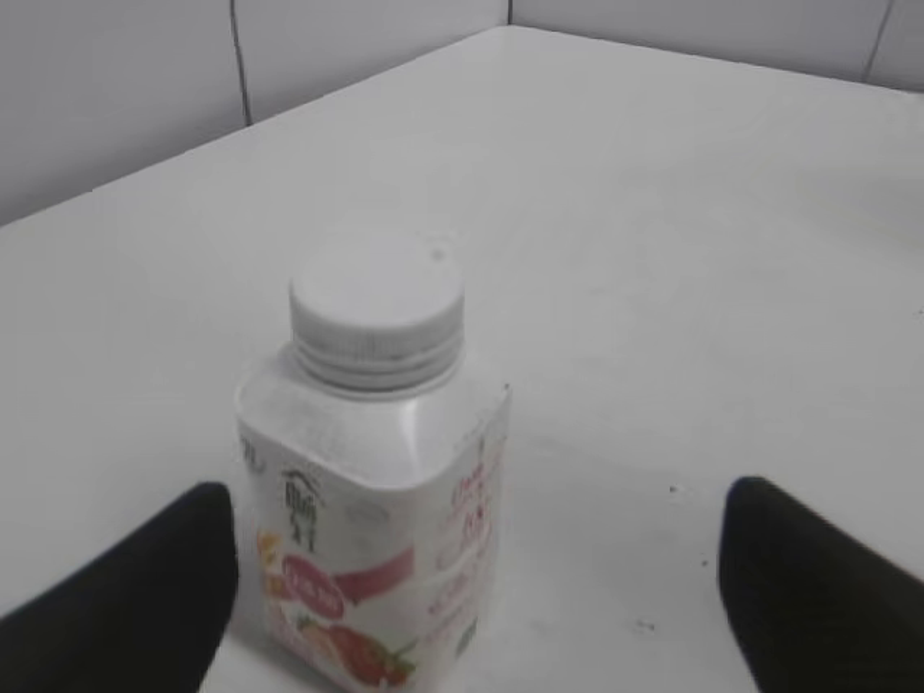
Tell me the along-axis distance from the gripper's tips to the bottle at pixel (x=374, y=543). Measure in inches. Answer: approximately 1.4 in
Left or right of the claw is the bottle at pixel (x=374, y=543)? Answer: left
